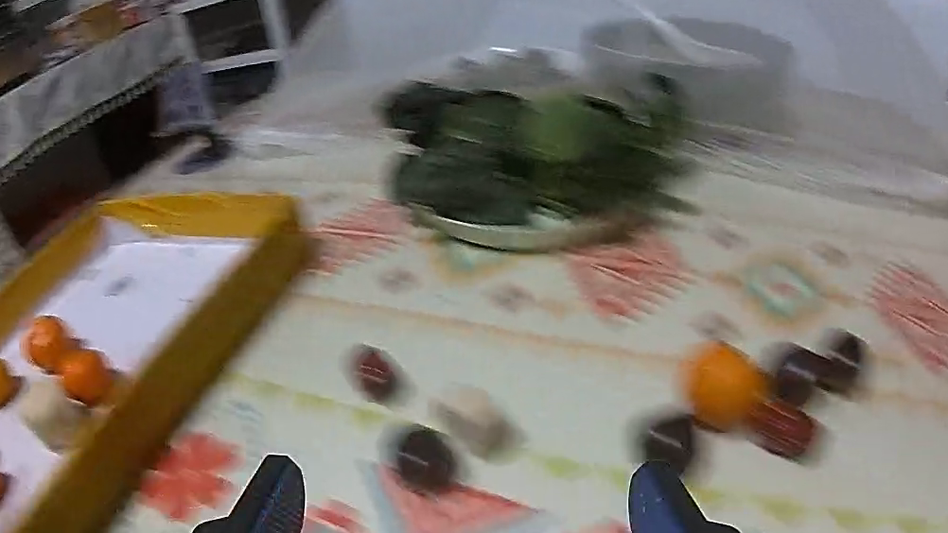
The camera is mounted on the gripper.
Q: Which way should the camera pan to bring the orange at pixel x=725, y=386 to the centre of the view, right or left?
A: right
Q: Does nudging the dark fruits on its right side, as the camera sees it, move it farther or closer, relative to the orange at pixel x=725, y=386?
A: farther
